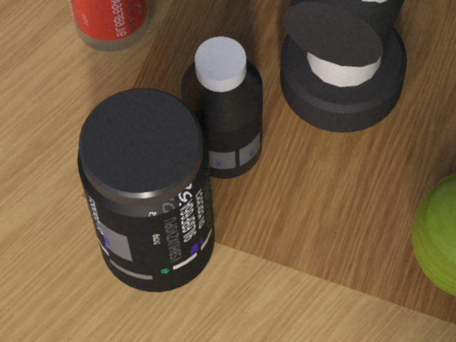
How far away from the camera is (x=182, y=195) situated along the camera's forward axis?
0.69m

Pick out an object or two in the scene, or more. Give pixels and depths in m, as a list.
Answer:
- jar [148, 188]: 0.675 m

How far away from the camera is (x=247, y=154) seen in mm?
814

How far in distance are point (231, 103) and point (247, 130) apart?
0.106ft

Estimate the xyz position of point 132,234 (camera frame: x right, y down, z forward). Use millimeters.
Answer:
(-53, 35, 712)

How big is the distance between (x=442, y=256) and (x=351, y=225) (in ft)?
0.28

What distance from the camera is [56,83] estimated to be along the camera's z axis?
0.87 m

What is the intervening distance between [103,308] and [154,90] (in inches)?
6.53

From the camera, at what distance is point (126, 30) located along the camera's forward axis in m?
0.86

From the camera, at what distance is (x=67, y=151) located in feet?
2.77

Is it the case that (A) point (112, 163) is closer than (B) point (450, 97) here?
Yes

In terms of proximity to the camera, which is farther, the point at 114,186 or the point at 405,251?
the point at 405,251

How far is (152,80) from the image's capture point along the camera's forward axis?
0.87m

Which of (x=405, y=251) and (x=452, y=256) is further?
(x=405, y=251)

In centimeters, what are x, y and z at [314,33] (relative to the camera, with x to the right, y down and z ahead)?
(5.2, -8.2, 75.9)

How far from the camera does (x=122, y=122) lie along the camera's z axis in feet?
2.27

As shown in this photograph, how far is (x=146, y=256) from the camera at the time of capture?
74.1 cm

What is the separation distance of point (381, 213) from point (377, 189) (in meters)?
0.02
